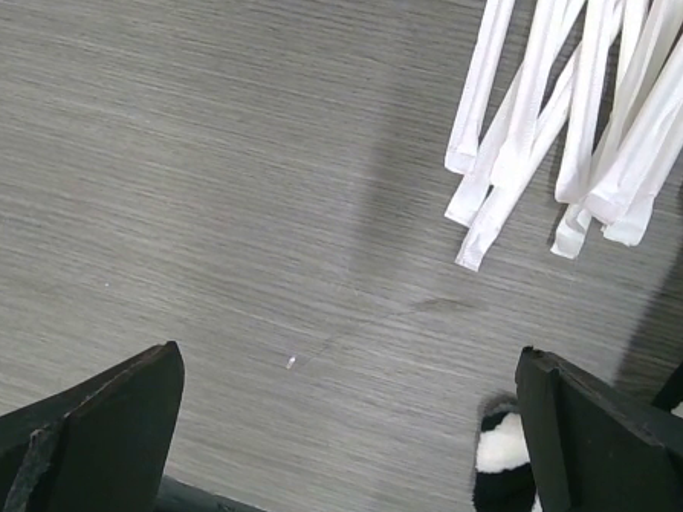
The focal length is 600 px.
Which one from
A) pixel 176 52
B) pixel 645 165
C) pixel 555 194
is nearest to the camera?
pixel 645 165

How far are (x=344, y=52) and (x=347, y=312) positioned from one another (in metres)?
0.13

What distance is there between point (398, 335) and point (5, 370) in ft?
0.78

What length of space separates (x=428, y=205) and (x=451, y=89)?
5.4 cm

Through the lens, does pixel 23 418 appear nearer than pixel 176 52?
Yes

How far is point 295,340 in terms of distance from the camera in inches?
12.49

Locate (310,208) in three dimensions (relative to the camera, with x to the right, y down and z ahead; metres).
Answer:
(-0.015, -0.023, 0.302)

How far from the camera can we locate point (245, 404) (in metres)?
0.33

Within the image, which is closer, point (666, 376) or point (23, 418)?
point (23, 418)

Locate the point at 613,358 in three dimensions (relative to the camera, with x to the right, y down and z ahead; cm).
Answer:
(13.3, 5.0, 28.5)

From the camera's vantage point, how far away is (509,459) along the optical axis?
0.962 feet

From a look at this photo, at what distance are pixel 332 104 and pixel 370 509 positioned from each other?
8.62 inches

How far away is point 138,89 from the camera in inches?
12.10

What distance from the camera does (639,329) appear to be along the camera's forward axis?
280 mm

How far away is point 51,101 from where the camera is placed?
31.8 cm

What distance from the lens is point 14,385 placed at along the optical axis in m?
0.36

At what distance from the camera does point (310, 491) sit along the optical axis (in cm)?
33.3

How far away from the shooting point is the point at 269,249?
1.017 ft

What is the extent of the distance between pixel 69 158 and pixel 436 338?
21.4cm

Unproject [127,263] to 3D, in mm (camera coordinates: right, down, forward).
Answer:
(-116, 4, 328)

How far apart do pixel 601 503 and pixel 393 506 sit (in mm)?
247

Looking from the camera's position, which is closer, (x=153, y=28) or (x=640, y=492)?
(x=640, y=492)

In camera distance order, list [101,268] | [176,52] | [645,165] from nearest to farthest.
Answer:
[645,165]
[176,52]
[101,268]
